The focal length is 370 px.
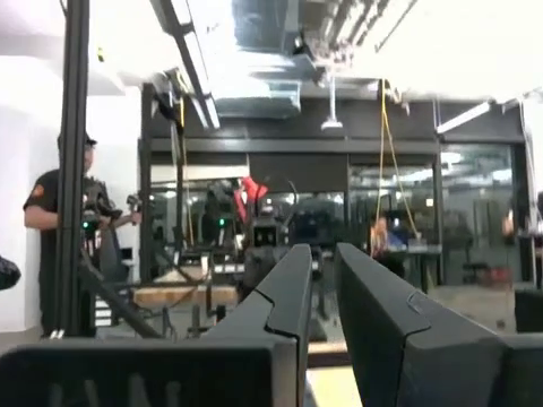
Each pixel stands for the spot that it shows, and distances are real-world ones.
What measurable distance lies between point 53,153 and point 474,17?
13.611ft

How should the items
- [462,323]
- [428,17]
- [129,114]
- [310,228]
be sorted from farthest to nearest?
[310,228] → [129,114] → [428,17] → [462,323]

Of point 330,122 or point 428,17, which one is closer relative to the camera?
point 428,17

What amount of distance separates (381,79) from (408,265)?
2220 millimetres

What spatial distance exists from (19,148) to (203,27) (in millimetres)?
2033

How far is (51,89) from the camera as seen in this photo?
3611 millimetres

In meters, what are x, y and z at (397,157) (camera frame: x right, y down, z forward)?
(1.596, -0.579, 4.541)

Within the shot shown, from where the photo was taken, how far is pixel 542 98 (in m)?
4.158

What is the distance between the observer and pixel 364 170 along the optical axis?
4509mm

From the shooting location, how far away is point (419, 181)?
4.510 m

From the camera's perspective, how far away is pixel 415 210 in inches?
175.40

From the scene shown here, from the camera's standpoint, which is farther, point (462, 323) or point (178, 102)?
point (178, 102)

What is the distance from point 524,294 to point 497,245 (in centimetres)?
153.8

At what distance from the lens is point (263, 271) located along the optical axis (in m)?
0.579

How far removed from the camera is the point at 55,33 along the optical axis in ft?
11.353

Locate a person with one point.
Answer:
(50, 242)

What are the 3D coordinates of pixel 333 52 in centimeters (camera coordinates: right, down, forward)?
(64.9, -158.1, 378.9)

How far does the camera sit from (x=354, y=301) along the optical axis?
3.22 inches
